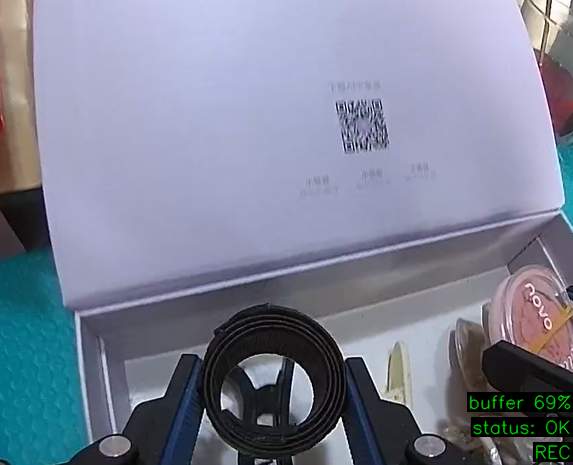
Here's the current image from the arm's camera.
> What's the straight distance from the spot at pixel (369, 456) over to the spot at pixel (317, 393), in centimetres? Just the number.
3.5
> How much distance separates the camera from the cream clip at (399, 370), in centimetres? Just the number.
17.9
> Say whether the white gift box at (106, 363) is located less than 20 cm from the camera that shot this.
Yes
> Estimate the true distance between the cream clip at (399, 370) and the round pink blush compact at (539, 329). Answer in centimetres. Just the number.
6.8
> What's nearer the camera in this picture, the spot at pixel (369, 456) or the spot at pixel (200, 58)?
spot at pixel (369, 456)
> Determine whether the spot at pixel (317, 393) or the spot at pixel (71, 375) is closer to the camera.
spot at pixel (317, 393)
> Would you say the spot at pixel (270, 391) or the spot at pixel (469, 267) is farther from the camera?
spot at pixel (469, 267)
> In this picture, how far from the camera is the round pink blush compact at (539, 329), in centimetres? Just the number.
13.7
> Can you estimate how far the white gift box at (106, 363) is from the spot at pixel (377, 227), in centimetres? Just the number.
10.8
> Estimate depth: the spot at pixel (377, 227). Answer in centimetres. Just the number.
14.6
